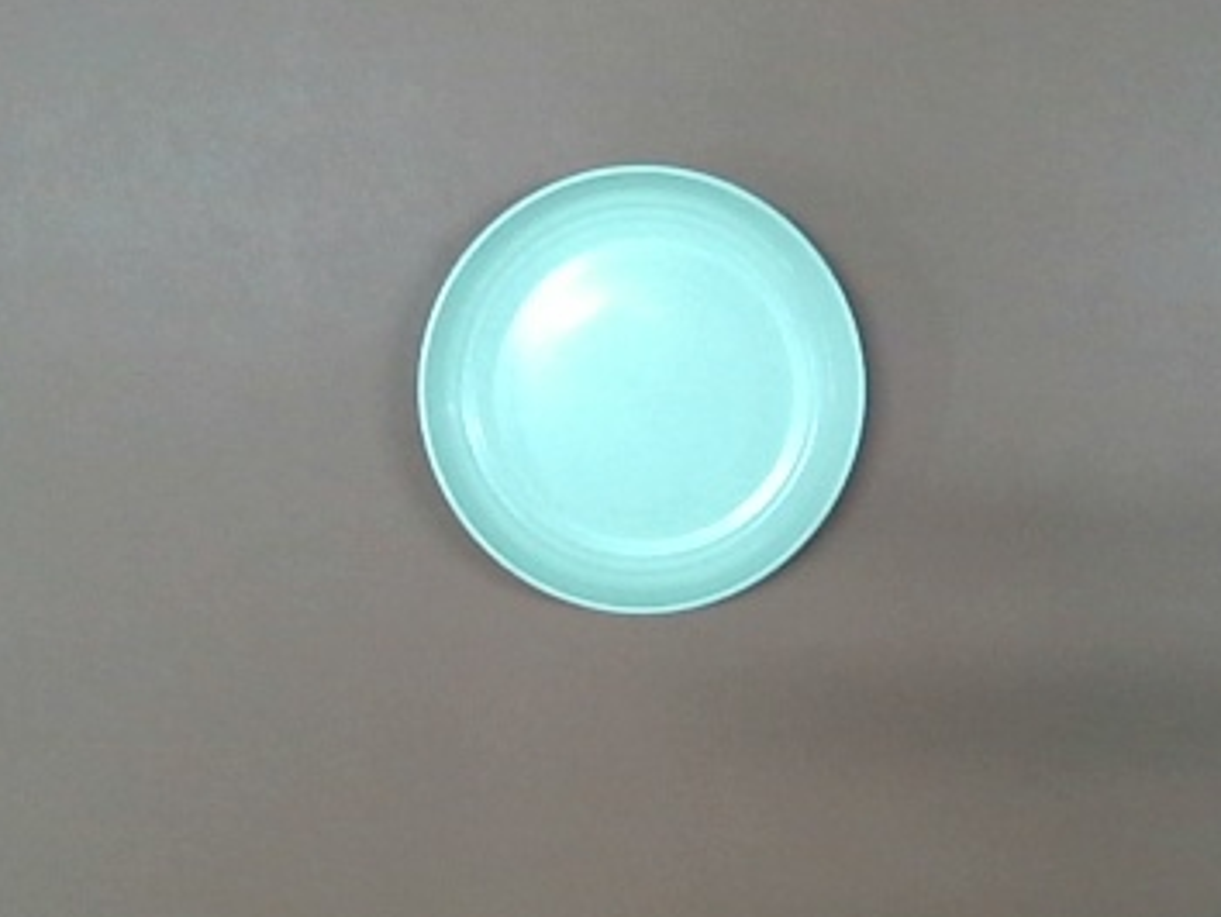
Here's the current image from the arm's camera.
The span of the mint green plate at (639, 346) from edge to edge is 7.8 inches.
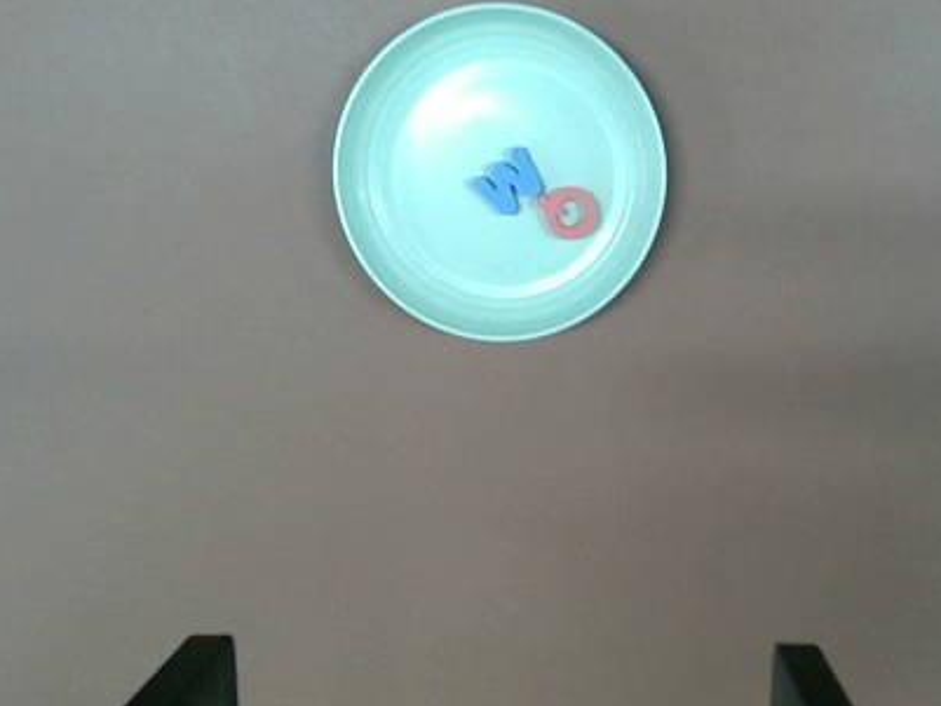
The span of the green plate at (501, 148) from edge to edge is 7.8 inches.
